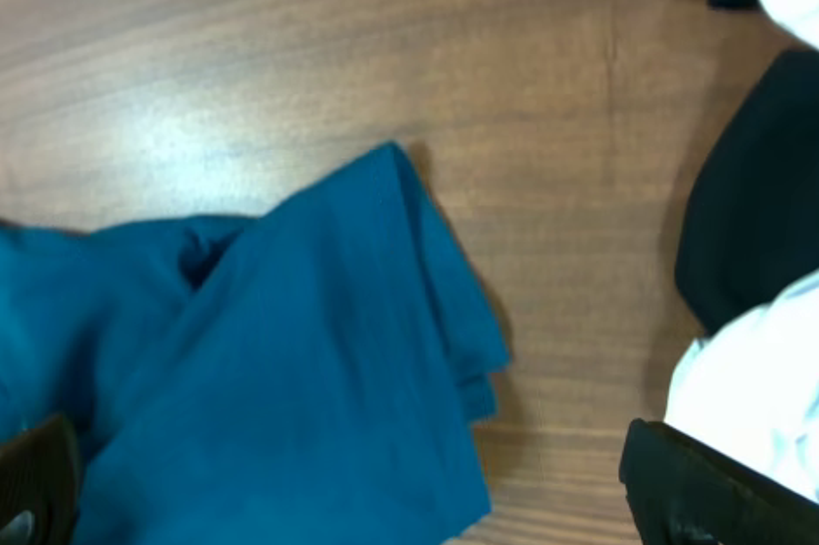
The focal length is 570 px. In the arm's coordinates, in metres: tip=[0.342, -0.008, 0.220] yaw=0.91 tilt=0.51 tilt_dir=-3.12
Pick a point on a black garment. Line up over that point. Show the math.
Black garment: at (809, 190)
Spot straight below the gripper: (505, 286)
Offset right in the picture ≈ 0.126 m
Offset up in the picture ≈ 0.050 m
Picture right, in the arm's axes = (cos(yaw), sin(yaw)) = (cos(0.91), sin(0.91)) = (0.614, 0.790)
Picture up, in the arm's axes = (-sin(yaw), cos(yaw)) = (-0.790, 0.614)
Move = offset right · picture right + offset up · picture up = 0.126 · (0.614, 0.790) + 0.050 · (-0.790, 0.614) = (0.038, 0.130) m
New position = tip + move = (0.342, -0.008) + (0.038, 0.130) = (0.380, 0.122) m
Distance to move = √(0.038² + 0.130²) = 0.135 m
Lined up before the move (within 0.02 m)? 0.135 ≥ 0.02, so no
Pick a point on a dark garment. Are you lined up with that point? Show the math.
Dark garment: at (262, 354)
Spot straight below the gripper: (505, 286)
Offset right in the picture ≈ -0.134 m
Offset up in the picture ≈ -0.042 m
Picture right, in the arm's axes = (cos(yaw), sin(yaw)) = (cos(0.91), sin(0.91)) = (0.614, 0.790)
Picture up, in the arm's axes = (-sin(yaw), cos(yaw)) = (-0.790, 0.614)
Move = offset right · picture right + offset up · picture up = -0.134 · (0.614, 0.790) + (-0.042) · (-0.790, 0.614) = (-0.049, -0.132) m
New position = tip + move = (0.342, -0.008) + (-0.049, -0.132) = (0.293, -0.140) m
Distance to move = √((-0.049)² + (-0.132)²) = 0.141 m
Lined up (within 0.02 m)? 0.141 ≥ 0.02, so no
